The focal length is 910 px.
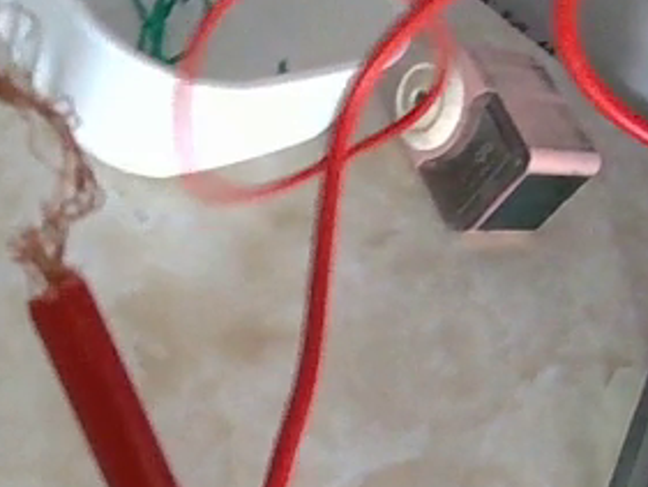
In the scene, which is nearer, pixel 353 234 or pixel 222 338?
pixel 222 338

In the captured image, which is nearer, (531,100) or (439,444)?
(439,444)

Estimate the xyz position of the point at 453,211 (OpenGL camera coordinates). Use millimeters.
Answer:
(59, 14, -428)

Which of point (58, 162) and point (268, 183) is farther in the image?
point (268, 183)

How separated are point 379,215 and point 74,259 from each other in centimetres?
14.7

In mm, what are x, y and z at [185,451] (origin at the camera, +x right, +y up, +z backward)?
(-46, -69, -296)

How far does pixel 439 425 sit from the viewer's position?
35.3 centimetres

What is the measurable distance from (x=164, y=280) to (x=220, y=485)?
0.082 meters

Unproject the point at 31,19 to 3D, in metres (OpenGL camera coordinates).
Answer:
(-0.109, 0.083, -0.336)

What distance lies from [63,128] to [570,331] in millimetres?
244

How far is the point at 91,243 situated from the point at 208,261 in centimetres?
4.7

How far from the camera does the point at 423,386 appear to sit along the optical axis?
1.189 ft

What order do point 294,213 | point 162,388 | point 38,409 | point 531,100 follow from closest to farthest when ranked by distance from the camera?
point 38,409, point 162,388, point 294,213, point 531,100

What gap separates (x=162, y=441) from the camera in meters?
0.295

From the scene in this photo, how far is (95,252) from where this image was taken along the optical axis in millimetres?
330

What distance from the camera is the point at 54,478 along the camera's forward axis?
0.885ft

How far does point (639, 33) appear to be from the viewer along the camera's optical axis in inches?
24.66

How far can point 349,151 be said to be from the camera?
0.425m

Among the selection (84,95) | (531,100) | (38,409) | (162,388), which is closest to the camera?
(38,409)

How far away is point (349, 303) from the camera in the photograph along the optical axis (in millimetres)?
372

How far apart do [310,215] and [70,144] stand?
0.107 metres

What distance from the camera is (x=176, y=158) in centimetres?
35.1

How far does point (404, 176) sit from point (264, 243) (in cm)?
9.8
